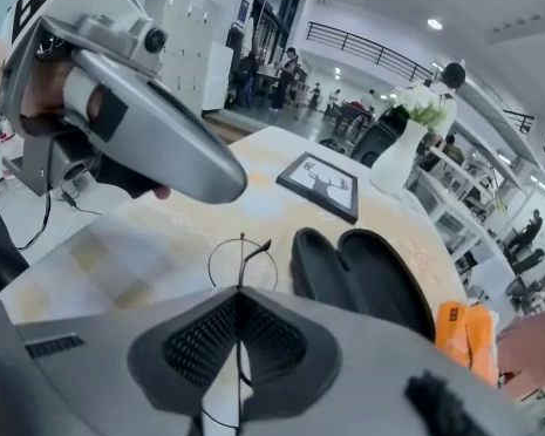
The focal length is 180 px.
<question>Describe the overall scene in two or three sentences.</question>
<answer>A gripper is holding a thin wire-framed item above a table with a pale checked cloth, where there is an open black case, a framed deer picture, a white vase with greenery and something orange. Another gripper device reaches in from the upper left. Behind the table is a large, bright indoor space with several people, white furniture and a railed upper level.</answer>
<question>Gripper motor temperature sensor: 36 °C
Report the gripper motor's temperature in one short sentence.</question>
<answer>The gripper motor's temperature is 36 °C.</answer>
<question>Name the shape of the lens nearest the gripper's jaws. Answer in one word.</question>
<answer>Round</answer>
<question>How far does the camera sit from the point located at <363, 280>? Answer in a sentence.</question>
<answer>Its depth is about 7.9 inches.</answer>
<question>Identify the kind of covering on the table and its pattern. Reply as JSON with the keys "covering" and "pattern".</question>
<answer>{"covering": "tablecloth", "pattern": "checked"}</answer>
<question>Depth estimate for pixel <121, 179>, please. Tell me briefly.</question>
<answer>About 3.9 inches from the camera.</answer>
